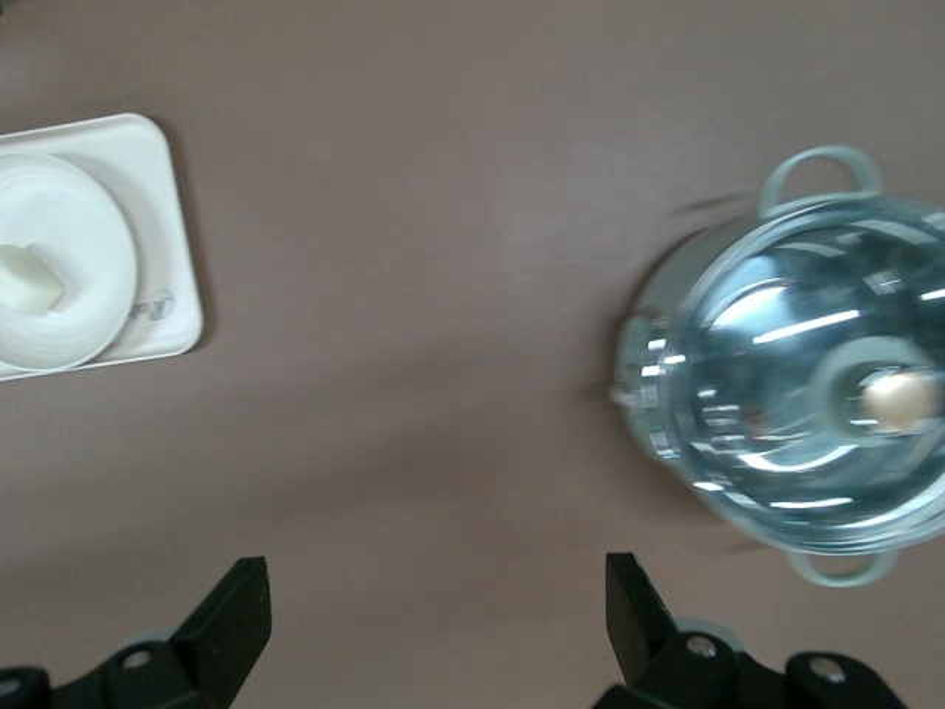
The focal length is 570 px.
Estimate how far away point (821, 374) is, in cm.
35.3
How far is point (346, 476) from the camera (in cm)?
55.0
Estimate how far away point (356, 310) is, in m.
0.528
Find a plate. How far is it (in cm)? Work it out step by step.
Pixel: (61, 214)
Endpoints: (68, 163), (68, 367)
Size in pixels = 367 − 163 = 204 px
Actual size ≈ 19.0 cm
Distance from the camera = focal length × actual size / size in pixels = 570 × 19.0 / 204 = 53.1 cm
